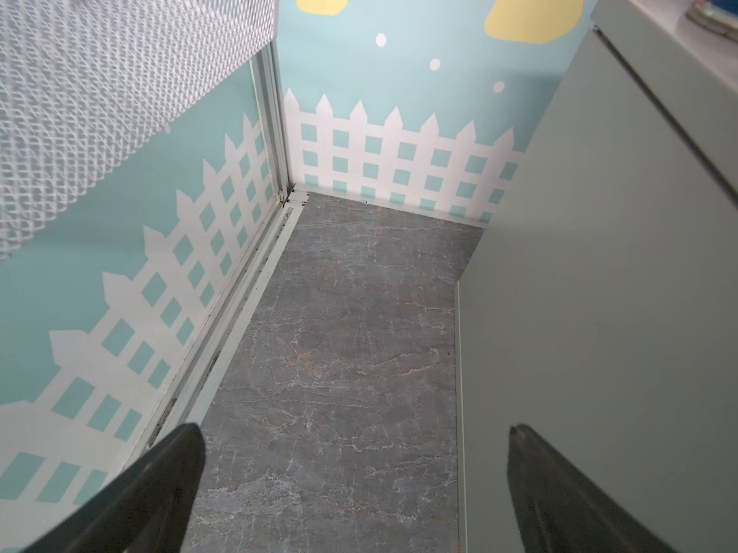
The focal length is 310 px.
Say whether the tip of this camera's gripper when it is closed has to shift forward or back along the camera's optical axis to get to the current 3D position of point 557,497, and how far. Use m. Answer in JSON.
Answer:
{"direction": "back", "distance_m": 0.020}

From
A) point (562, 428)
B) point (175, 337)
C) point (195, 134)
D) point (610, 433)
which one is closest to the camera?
point (610, 433)

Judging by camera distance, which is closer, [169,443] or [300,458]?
[169,443]

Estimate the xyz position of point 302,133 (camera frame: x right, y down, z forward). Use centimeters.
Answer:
(-12.3, -24.6, 55.3)

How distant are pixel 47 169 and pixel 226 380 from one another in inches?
13.42

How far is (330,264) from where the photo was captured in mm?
502

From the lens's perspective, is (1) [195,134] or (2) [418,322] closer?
(1) [195,134]

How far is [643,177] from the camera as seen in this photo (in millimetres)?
162

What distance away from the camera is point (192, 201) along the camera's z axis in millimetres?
385

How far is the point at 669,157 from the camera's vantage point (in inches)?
5.85

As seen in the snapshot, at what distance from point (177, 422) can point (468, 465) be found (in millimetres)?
339

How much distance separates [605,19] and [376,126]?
0.350 meters

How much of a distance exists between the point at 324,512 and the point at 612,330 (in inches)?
12.08

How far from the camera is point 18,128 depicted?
0.079 m

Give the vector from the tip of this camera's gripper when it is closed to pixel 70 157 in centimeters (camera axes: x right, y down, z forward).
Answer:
(-9.4, -8.5, 0.1)

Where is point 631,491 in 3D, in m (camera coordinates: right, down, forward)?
(0.115, 0.088, 0.145)

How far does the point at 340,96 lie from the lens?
0.493 metres

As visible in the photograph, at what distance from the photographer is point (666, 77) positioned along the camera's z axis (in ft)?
0.513

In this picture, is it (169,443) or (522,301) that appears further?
(522,301)

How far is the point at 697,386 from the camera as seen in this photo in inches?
4.88

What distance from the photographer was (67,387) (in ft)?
0.898

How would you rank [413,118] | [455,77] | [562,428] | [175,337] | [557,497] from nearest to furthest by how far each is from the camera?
1. [557,497]
2. [562,428]
3. [175,337]
4. [455,77]
5. [413,118]

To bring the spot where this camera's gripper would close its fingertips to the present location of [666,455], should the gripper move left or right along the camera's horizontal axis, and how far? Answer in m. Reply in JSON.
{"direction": "right", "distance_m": 0.124}

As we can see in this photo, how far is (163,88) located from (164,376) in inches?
15.67

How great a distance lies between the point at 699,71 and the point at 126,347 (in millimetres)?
483

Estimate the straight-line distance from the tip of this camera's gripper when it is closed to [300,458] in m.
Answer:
0.298

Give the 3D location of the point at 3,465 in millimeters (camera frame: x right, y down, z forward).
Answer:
(-292, 140, 236)
